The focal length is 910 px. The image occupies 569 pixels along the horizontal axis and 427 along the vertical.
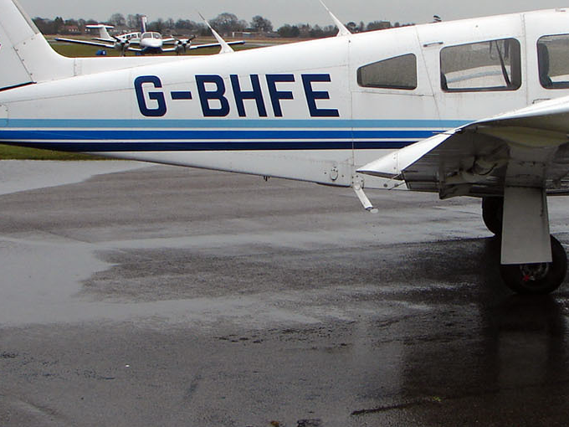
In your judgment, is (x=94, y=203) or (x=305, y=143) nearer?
(x=305, y=143)

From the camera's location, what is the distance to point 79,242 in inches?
451

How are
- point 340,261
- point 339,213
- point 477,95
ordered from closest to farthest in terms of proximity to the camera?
point 477,95
point 340,261
point 339,213

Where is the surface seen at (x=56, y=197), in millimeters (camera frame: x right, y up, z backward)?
(-3577, 277, -14775)

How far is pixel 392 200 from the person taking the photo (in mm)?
14676

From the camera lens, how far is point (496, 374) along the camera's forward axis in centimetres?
660

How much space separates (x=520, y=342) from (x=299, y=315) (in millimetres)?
1989

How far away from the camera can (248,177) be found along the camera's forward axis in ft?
56.7

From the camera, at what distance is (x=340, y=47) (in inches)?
358

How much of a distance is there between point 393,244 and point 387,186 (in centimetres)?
239

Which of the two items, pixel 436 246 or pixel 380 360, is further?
pixel 436 246

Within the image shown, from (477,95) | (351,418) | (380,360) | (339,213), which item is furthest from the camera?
(339,213)

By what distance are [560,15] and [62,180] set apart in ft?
34.5

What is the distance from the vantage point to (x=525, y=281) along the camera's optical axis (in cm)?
854

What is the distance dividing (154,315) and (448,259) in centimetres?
358

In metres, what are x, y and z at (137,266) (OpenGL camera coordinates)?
(-1.59, -0.57, -10.23)

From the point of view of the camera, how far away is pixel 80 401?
637 cm

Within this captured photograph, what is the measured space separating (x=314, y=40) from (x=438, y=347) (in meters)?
3.71

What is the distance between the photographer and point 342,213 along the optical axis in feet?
43.9

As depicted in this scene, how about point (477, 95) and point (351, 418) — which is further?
point (477, 95)

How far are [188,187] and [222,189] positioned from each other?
0.63 meters

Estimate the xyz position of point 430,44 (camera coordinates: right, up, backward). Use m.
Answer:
(1.43, 1.65, -8.77)

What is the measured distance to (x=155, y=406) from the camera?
6230 millimetres
